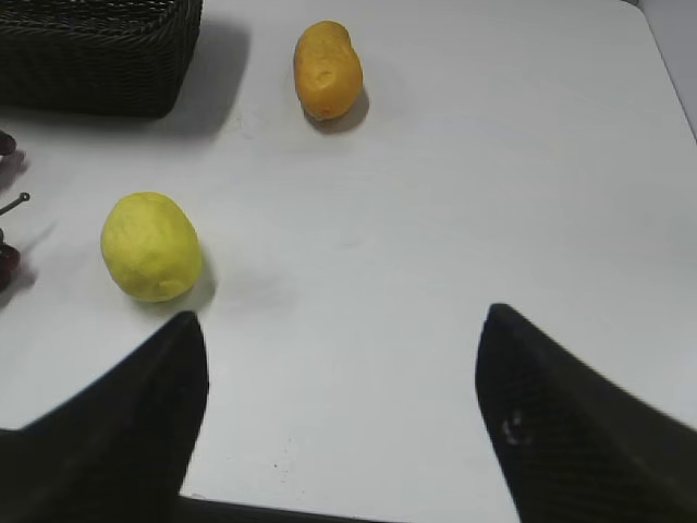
Which one is more distant from the lens: the orange-coloured fruit or the lemon? Tell me briefly.
The farther one is the orange-coloured fruit.
the orange-coloured fruit how wide
Roughly is fine. Tell me briefly.
About 6 cm across.
